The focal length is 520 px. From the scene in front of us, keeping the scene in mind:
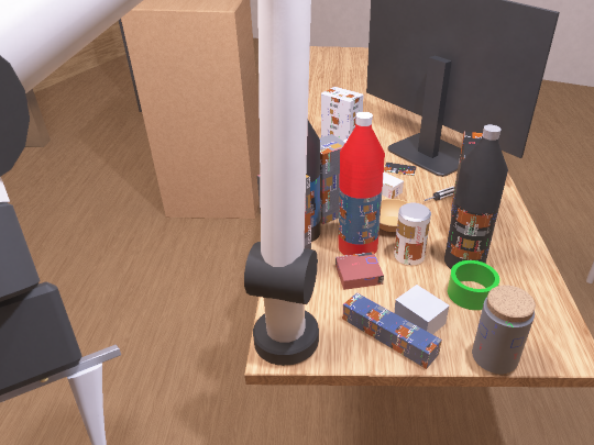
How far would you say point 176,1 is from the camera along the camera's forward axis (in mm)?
2043

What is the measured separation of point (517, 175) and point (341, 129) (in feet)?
5.415

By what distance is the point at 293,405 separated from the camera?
1.606 m

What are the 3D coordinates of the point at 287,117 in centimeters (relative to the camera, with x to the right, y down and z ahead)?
(-1.1, -14.0, 70.0)

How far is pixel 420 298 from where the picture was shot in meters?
0.938

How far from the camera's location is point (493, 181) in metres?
0.927

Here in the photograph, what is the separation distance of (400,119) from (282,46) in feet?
3.609

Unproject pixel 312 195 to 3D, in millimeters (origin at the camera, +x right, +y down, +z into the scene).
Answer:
(35, -57, 1101)

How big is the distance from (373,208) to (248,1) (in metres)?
1.496

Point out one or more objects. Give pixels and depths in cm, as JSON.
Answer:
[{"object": "block", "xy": [421, 309], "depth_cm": 91.4}, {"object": "box", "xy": [392, 330], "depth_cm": 88.8}]

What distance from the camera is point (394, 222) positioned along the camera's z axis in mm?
1213

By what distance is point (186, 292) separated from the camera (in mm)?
2053

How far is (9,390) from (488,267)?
2.814 ft

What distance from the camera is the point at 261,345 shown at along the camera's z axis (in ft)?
2.894

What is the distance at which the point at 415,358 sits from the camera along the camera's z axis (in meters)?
0.871
